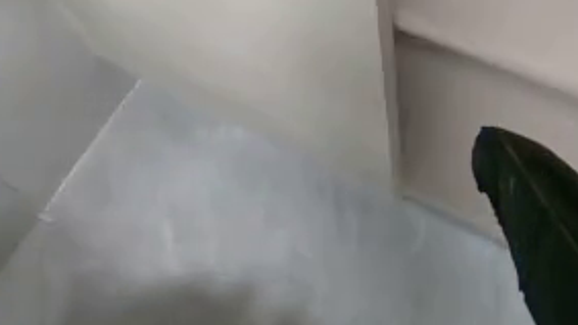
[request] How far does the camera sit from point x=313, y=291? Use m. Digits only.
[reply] 0.804
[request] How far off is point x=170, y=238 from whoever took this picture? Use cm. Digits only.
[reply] 86.1
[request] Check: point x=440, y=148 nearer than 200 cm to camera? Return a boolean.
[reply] true
